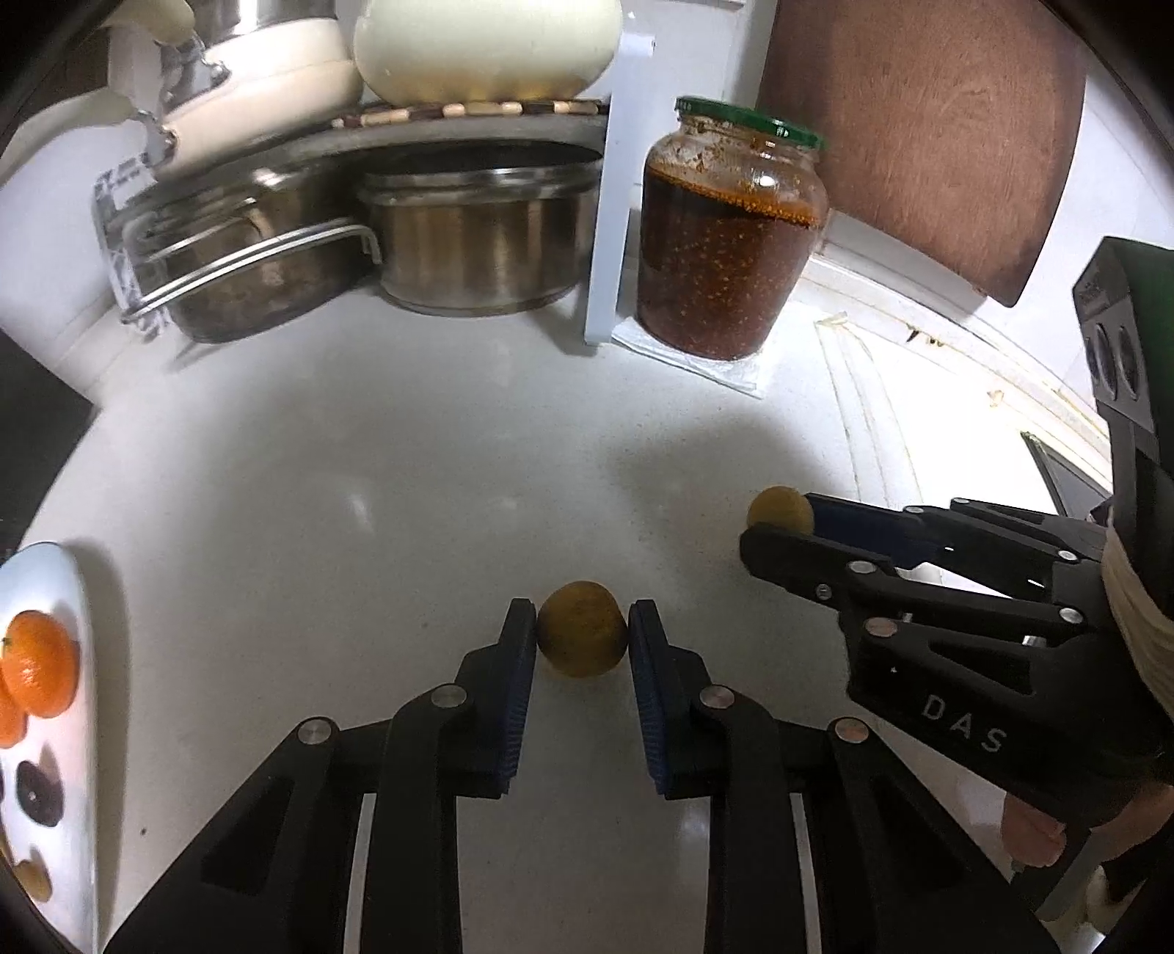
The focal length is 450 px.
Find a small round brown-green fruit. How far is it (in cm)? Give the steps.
Position in the image: (580, 621)
Endpoints: (559, 588), (602, 673)
Apparent size = √((602 - 559)² + (673 - 588)²) = 95 px
Real size ≈ 2.6 cm
Depth = focal length × real size / apparent size = 450 × 2.6 / 95 = 12.3 cm
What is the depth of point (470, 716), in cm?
7.2
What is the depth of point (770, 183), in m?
0.161
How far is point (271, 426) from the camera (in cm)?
18.9
